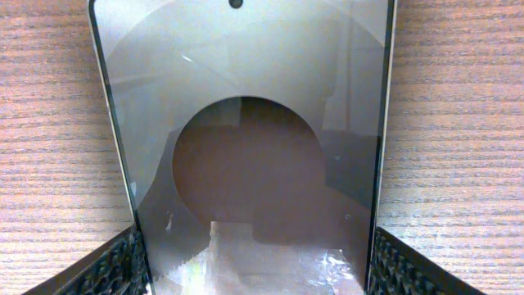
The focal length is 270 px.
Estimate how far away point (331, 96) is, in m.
0.07
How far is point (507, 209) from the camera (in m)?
0.09
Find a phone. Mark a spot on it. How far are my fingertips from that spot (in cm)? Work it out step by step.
Where the fingertips would meet: pixel (261, 241), depth ≈ 9.5 cm
Phone: pixel (246, 81), depth ≈ 7.1 cm
Ahead = object depth − fingertip depth = 7.1 − 9.5 = -2.4 cm
Right of the fingertips ≈ -0.4 cm
Down from the fingertips ≈ -5.1 cm
Total distance = √(ahead² + right² + down²) = √((-2.4)² + (-0.4)² + (-5.1)²) = 5.7 cm
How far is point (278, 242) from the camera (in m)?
0.09
